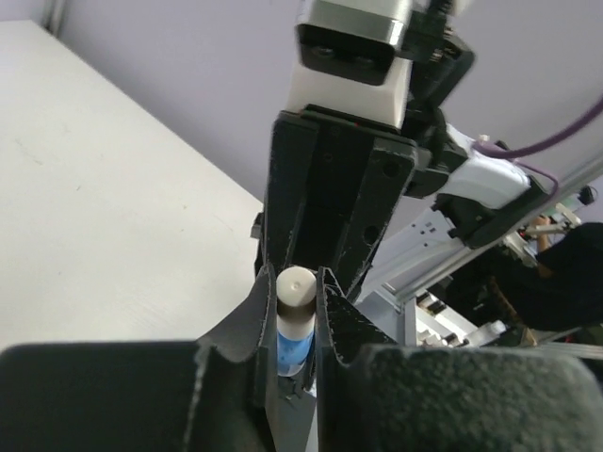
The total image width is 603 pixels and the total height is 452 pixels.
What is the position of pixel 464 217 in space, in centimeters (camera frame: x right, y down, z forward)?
(21.8, -1.9, 49.7)

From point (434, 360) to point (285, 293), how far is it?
96 mm

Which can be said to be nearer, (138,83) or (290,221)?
(290,221)

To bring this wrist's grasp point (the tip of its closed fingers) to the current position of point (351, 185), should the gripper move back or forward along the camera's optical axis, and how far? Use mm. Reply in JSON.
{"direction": "forward", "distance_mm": 47}

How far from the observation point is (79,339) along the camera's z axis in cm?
45.3

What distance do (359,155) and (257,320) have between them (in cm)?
11.9

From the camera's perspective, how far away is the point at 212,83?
2.577 feet

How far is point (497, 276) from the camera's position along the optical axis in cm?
194.1

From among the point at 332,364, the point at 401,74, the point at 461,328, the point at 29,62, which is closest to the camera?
the point at 332,364

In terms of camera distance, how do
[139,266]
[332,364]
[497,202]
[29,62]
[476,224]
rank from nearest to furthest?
[332,364], [497,202], [476,224], [139,266], [29,62]

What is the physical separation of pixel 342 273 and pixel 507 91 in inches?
25.83

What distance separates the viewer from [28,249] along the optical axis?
0.479 m

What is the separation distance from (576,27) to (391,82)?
25.12 inches

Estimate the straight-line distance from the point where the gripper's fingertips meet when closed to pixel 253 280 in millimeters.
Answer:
555

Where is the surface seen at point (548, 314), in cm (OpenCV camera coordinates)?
(120.6, 40.5, 179.7)

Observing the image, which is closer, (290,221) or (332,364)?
(332,364)

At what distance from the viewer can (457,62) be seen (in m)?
0.218

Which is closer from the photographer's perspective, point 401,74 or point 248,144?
point 401,74

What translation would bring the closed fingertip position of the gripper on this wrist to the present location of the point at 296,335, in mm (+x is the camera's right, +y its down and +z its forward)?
(-1, 25, 1)

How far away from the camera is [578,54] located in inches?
24.08

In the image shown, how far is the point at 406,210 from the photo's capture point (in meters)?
0.824

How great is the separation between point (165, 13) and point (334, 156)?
0.736 metres

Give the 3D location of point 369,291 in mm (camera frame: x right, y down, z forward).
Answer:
(100, 90, 560)

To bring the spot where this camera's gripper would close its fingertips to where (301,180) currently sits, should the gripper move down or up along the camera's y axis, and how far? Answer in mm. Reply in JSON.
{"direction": "up", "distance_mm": 42}

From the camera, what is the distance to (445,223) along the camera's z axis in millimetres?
516

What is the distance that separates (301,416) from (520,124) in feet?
2.133

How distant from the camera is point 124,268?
0.547m
